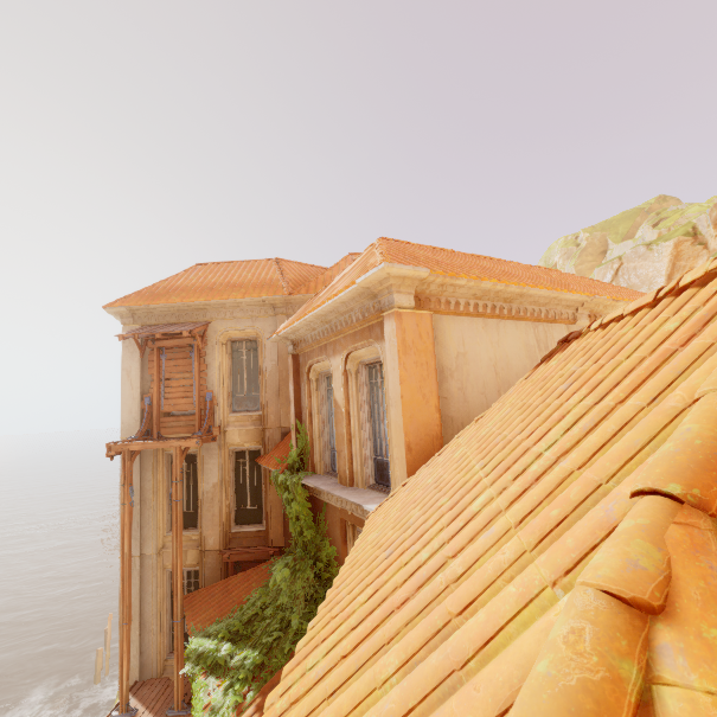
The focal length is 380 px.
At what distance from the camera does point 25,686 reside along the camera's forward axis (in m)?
34.8

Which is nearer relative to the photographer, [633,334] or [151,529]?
[633,334]

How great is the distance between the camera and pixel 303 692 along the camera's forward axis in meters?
1.97

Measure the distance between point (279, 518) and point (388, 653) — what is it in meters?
12.0

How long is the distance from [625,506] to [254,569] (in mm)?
12668

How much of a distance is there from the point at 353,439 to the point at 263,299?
671cm

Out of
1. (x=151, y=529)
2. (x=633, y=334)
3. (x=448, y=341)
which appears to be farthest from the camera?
(x=151, y=529)

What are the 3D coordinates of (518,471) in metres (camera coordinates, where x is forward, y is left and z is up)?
(2.15, -0.90, -0.64)

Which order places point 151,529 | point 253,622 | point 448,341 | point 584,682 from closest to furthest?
point 584,682 < point 448,341 < point 253,622 < point 151,529

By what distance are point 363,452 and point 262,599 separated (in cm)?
491

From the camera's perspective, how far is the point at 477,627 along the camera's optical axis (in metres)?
1.19

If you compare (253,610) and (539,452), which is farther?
(253,610)

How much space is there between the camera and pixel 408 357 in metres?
6.39

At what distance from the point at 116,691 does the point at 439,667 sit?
159 feet

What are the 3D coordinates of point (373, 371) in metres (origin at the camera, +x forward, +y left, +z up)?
(8.14, -0.32, -0.28)

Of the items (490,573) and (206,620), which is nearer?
(490,573)

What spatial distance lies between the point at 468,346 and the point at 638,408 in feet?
19.1

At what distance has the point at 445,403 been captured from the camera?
6.84 m

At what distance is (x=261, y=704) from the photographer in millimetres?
6792

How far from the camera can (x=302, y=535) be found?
32.8ft

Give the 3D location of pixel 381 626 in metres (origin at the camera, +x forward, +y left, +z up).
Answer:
(1.92, -0.11, -1.36)

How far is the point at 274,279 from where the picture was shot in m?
14.0

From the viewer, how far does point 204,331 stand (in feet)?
42.7
